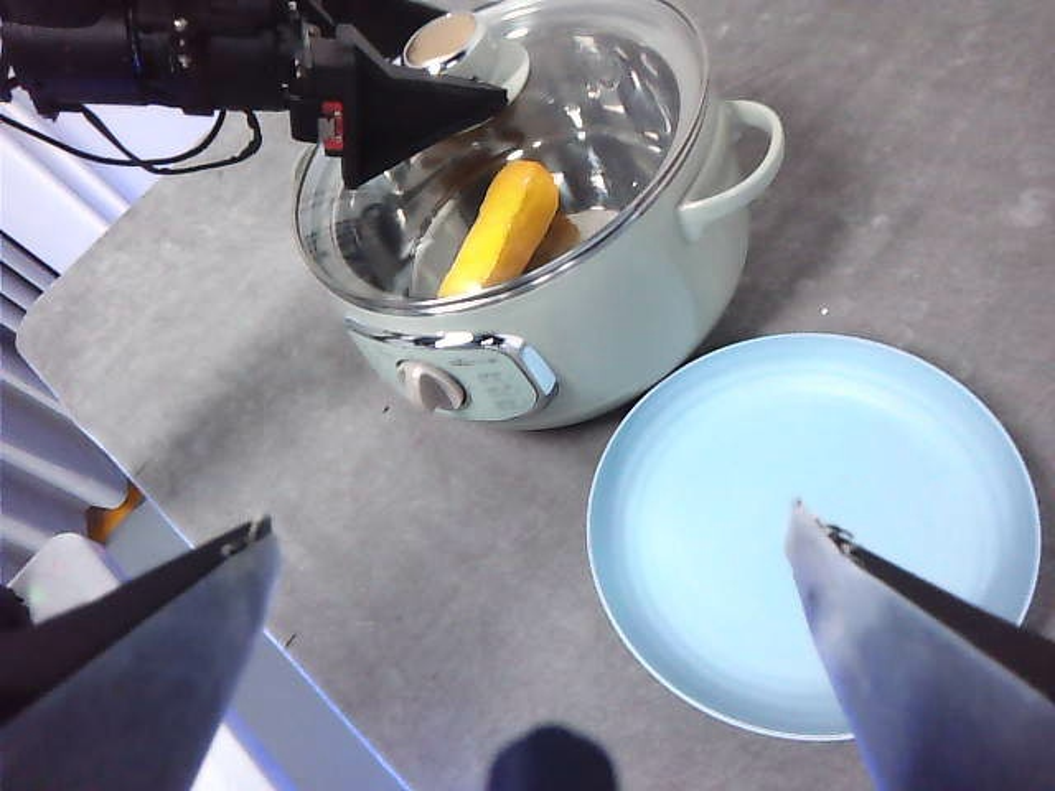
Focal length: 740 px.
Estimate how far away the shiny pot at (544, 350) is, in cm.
37.2
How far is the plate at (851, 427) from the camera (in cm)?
34.7
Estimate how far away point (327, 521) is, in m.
0.478
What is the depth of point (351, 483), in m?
0.487
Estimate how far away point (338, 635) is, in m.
0.432
